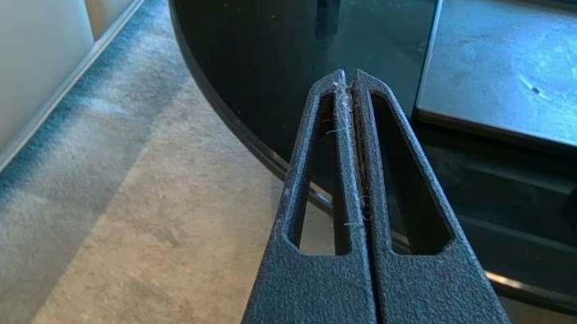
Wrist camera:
Q1. Nearer to camera: the point at (470, 3), or the point at (144, 151)? Answer in a sentence.
A1. Measured from the camera, the closer of the point at (470, 3) and the point at (144, 151) is the point at (470, 3).

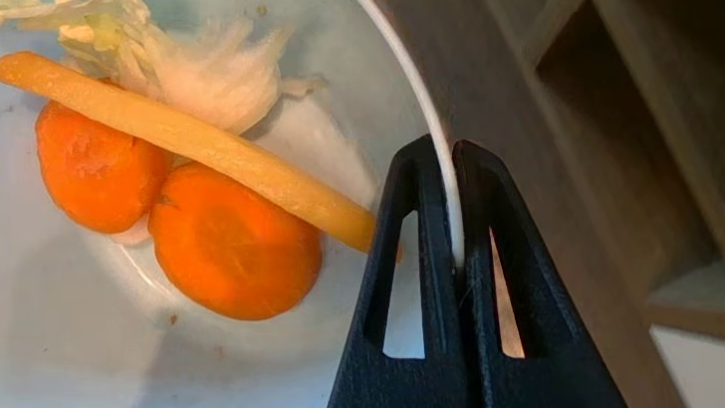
Q2. Nearer to camera: the point at (618, 68), or the point at (56, 311)? Answer in a sentence.
A2. Measured from the camera, the closer of the point at (618, 68) and the point at (56, 311) is the point at (56, 311).

